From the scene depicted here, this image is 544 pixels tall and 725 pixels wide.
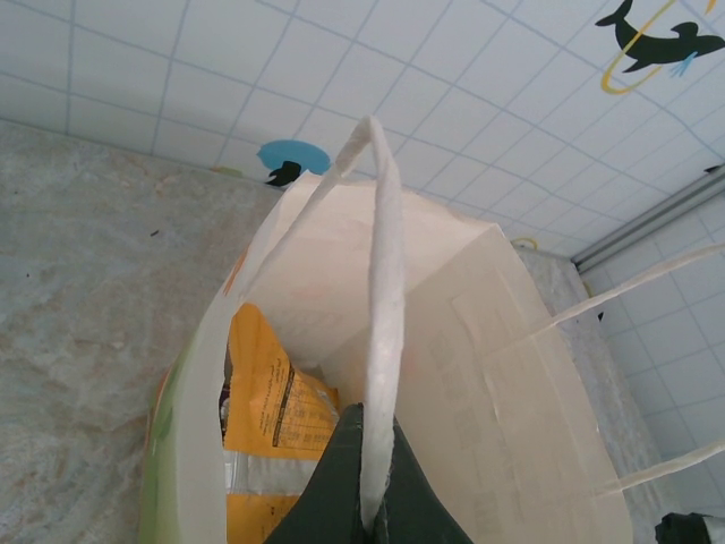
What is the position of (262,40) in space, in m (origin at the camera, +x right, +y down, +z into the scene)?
(-0.090, -0.213, 0.402)

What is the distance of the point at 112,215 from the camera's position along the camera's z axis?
41.0 centimetres

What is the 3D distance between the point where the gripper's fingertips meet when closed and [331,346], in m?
0.245

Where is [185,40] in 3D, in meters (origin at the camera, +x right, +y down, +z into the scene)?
(-0.156, -0.207, 0.390)

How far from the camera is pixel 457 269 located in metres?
0.259

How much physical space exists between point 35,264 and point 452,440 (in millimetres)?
347

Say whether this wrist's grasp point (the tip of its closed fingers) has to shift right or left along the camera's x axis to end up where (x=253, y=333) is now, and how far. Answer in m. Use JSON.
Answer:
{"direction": "left", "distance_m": 0.055}

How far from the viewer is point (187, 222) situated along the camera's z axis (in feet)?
1.471

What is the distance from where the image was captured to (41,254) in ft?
1.184

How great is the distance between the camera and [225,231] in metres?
0.467

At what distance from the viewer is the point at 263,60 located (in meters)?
0.420

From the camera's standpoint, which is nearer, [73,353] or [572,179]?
[73,353]

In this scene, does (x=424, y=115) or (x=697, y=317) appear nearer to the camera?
(x=424, y=115)

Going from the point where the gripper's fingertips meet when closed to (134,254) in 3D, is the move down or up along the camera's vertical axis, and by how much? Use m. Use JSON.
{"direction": "up", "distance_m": 0.051}

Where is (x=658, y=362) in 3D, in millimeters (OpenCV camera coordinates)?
(511, 151, 754)

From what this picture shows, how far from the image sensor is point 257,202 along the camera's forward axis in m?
0.510

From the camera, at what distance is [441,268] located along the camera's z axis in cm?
26.6

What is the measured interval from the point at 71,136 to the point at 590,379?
755 mm

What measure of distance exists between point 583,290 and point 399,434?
83.3 centimetres

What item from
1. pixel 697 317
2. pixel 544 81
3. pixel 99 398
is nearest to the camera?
pixel 99 398

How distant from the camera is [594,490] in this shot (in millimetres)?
201

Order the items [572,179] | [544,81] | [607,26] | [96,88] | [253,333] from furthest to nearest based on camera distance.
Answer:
[572,179] → [544,81] → [607,26] → [96,88] → [253,333]

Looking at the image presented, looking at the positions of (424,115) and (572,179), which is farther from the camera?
(572,179)

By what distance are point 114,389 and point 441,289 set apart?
0.857 feet

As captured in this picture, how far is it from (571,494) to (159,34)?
0.451 meters

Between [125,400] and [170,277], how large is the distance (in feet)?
0.387

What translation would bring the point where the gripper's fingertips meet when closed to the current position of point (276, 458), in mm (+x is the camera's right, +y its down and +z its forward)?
(-41, 55, 115)
